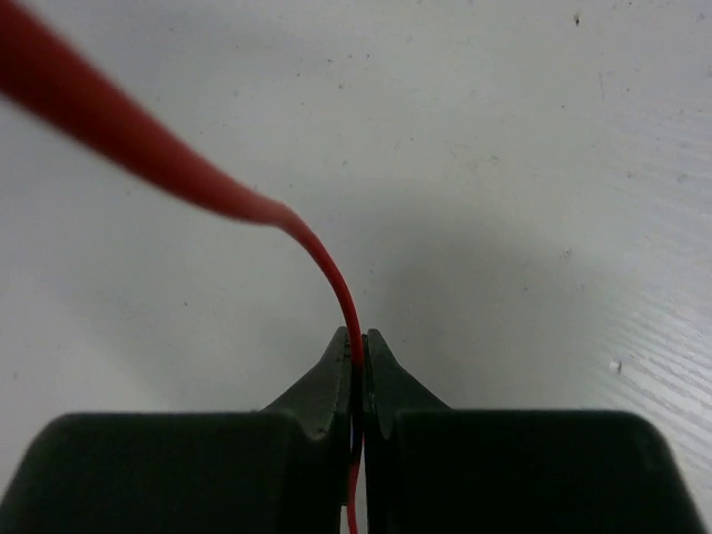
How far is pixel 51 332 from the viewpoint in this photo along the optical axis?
270 mm

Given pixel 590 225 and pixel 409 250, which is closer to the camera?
pixel 590 225

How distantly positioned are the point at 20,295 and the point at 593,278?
0.338 metres

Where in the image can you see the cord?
[325, 267]

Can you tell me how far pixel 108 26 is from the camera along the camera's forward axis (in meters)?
0.292

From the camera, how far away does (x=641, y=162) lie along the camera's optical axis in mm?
149

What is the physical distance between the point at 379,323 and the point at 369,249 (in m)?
0.032

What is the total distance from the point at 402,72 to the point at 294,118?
5.7cm

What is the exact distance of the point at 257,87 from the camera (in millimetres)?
228

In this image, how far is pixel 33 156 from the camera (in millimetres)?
307

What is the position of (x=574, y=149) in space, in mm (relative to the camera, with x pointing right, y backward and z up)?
(78, -159, 44)

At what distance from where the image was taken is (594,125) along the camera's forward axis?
157 mm

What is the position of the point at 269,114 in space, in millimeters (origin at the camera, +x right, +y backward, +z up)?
(-47, -221, 79)

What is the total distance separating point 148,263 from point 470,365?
0.182 meters

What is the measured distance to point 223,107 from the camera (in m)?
0.236

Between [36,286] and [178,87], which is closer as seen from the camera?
[178,87]

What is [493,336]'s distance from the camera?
161mm
